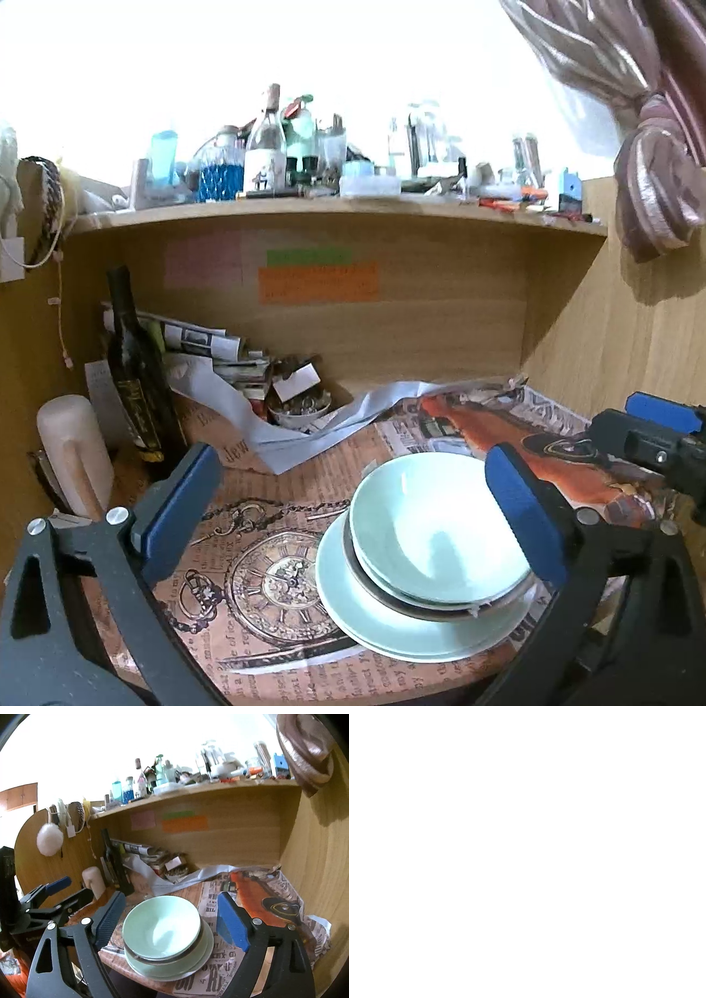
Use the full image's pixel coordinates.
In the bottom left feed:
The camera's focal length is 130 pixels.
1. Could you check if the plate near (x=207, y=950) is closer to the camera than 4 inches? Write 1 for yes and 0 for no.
0
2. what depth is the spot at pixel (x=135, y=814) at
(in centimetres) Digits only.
63.1
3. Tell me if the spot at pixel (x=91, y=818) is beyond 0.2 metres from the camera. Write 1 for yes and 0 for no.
1
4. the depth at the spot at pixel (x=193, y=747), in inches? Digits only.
15.0
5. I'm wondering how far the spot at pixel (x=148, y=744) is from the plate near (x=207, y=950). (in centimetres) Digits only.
79.3
